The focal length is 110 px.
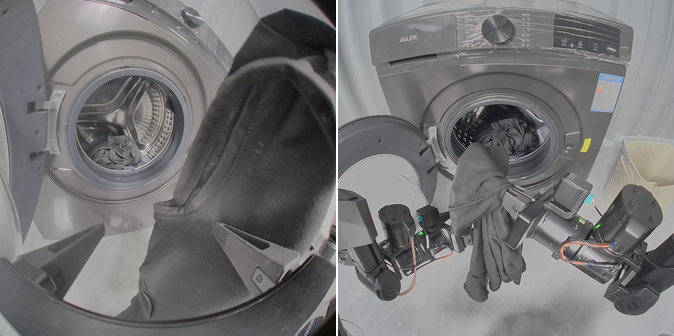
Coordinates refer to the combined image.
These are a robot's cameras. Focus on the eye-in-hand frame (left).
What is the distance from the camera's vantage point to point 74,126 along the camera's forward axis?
171 mm

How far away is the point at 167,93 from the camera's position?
10.50 inches

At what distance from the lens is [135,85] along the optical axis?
0.424m

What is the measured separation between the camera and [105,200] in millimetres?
310

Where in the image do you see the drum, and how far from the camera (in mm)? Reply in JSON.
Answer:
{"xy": [117, 153], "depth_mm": 369}

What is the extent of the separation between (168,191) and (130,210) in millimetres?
166

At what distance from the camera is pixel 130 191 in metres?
0.348

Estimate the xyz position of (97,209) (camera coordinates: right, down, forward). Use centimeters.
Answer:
(-22.0, 13.2, 30.6)

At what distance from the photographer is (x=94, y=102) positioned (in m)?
0.365

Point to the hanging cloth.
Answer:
[261, 153]

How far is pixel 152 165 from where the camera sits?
412 mm

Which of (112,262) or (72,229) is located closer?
(72,229)

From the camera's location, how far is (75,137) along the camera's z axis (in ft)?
0.598

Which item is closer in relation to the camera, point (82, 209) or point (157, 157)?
point (82, 209)

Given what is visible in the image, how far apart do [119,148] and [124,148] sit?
0.061ft

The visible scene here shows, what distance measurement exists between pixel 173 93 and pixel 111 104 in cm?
30.9

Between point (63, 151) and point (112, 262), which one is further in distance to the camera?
point (112, 262)

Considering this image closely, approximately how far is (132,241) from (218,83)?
72.1 centimetres

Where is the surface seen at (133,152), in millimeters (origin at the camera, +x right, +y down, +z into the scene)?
(-130, -58, 408)
